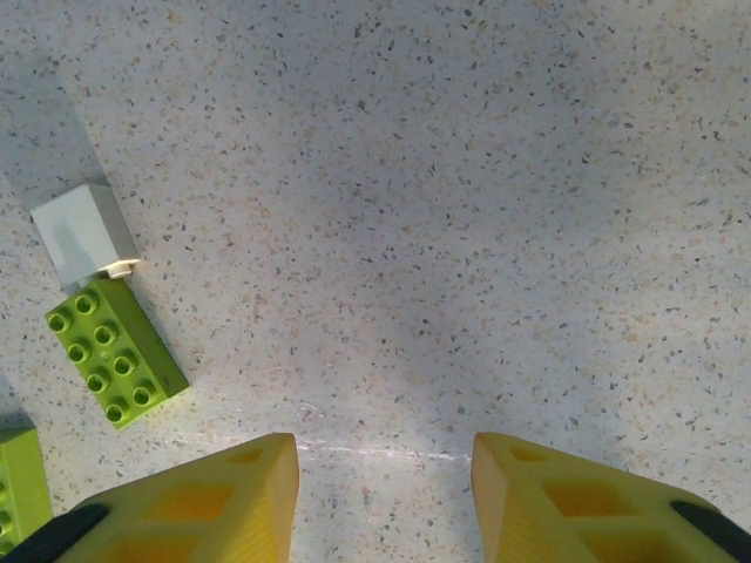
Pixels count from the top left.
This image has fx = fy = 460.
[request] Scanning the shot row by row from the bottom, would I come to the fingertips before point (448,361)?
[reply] Yes.
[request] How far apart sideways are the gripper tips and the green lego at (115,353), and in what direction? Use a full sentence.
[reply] The sideways correction needed to align the end effector with the green lego at (115,353) is 12.0 cm to the left.
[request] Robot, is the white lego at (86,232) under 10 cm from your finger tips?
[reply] no
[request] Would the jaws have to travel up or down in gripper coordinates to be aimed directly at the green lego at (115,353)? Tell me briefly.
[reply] It's down in the gripper's frame.
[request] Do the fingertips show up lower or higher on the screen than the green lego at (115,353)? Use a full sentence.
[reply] The fingertips are lower in the 2D image.
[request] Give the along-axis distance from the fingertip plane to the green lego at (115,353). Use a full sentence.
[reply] Depth-wise, along the approach, the green lego at (115,353) lies in front of the fingers by 10.3 cm.
